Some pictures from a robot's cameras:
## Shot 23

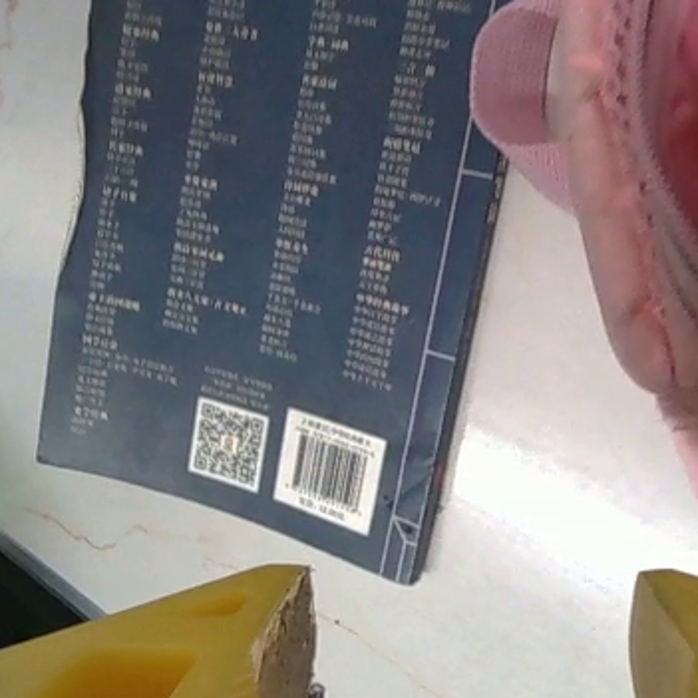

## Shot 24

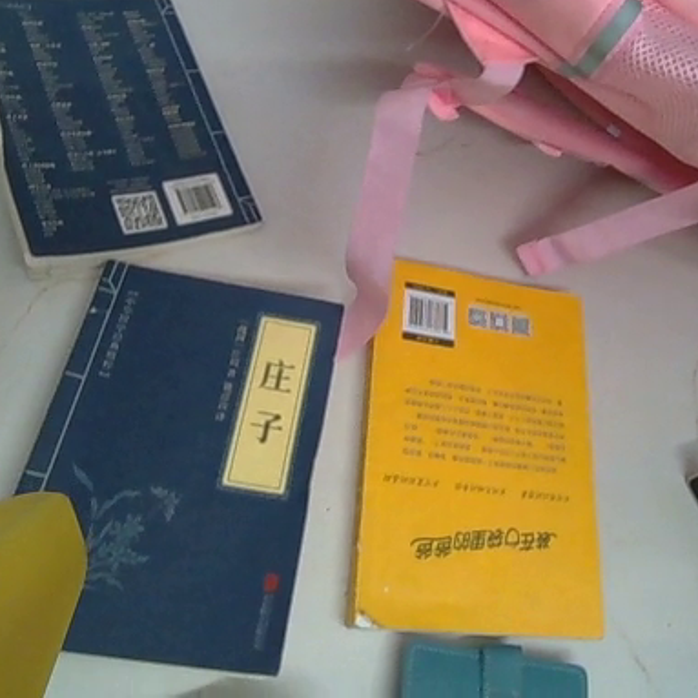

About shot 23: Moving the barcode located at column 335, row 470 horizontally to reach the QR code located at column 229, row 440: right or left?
Left
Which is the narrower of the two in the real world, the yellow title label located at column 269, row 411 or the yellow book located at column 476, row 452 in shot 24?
The yellow title label
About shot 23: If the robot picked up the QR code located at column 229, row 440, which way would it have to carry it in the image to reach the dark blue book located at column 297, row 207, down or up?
Up
